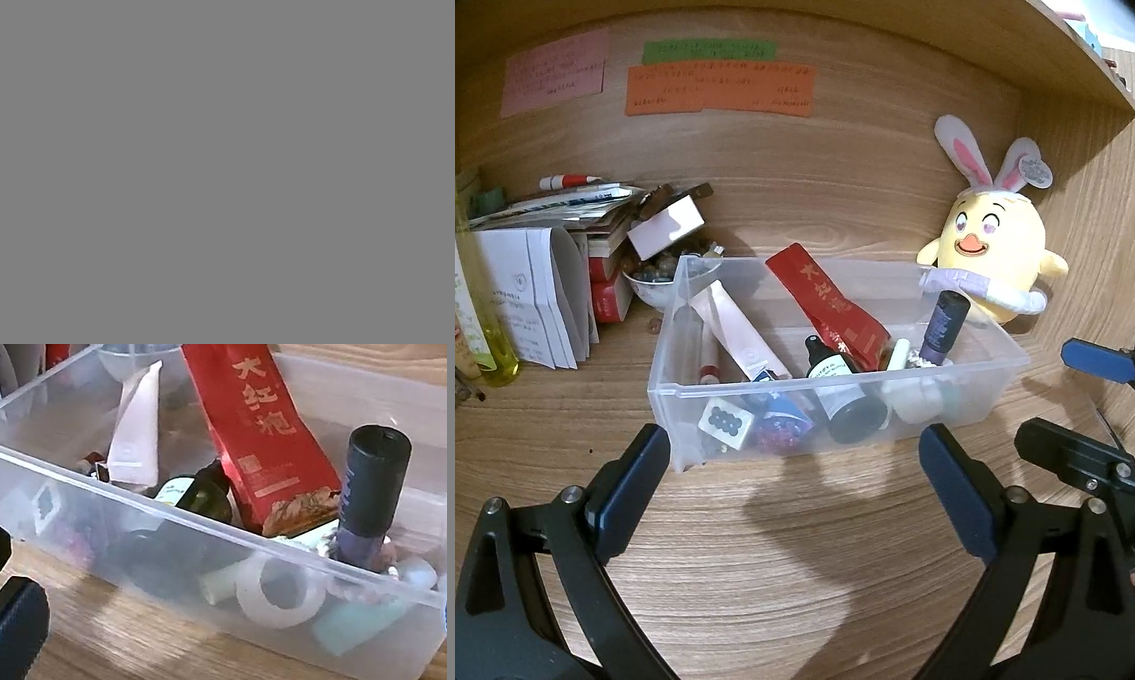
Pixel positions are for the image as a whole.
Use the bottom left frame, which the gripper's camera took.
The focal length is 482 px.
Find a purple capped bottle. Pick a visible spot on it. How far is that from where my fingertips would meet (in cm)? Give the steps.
Where the fingertips would meet: pixel (248, 581), depth ~ 12.9 cm
Purple capped bottle: pixel (367, 494), depth ~ 19.5 cm
Forward = object depth - fingertip depth = 19.5 - 12.9 = 6.6 cm
Right of the fingertips ~ 5.0 cm
Down from the fingertips ~ -1.7 cm
Total distance = sqrt(forward**2 + right**2 + down**2) = sqrt(6.6**2 + 5.0**2 + (-1.7)**2) = 8.5 cm
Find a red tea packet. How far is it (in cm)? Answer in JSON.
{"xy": [254, 432], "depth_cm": 28.0}
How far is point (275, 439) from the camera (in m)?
0.278
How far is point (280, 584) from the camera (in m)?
0.179
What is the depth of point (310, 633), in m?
0.191
